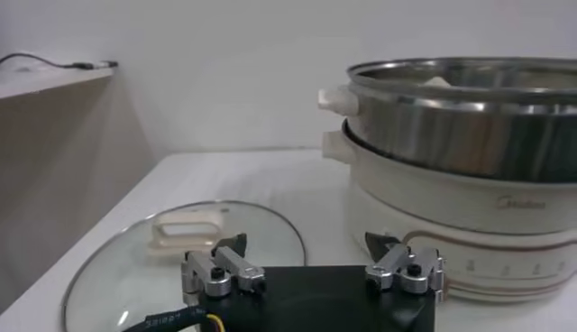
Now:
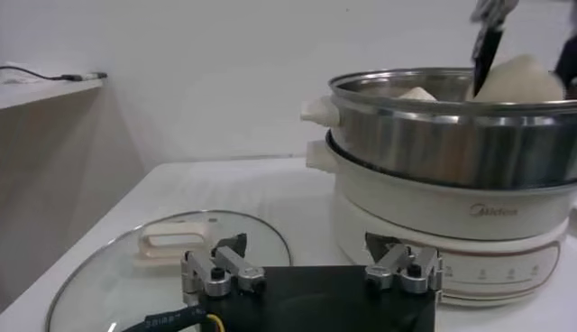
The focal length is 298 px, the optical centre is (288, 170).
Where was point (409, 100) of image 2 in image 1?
[432, 87]
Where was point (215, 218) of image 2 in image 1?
[228, 209]
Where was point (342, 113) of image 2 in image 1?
[361, 101]
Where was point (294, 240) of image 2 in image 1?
[307, 232]
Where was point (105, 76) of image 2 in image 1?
[116, 65]
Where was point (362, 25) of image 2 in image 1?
[378, 14]
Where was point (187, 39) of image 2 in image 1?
[199, 27]
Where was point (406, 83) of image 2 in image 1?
[425, 73]
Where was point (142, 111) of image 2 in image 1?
[153, 101]
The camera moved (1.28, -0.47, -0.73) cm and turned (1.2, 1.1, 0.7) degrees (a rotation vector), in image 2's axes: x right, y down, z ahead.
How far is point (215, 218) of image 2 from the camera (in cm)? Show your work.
Match in image 1: (228, 209)
Lens distortion: small
With the camera's turn undone = (228, 209) rotated by (-1.2, -1.1, -0.7) degrees = (222, 216)
Disparity in x = 222 − 215 = 7 px, too small to triangulate
Estimated depth ≈ 50.8 cm
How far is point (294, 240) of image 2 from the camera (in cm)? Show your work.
Match in image 1: (307, 232)
Lens distortion: small
With the camera's turn undone = (307, 232) rotated by (-1.2, -1.1, -0.7) degrees = (302, 238)
Disparity in x = 302 − 294 = 8 px, too small to triangulate
Estimated depth ≈ 46.1 cm
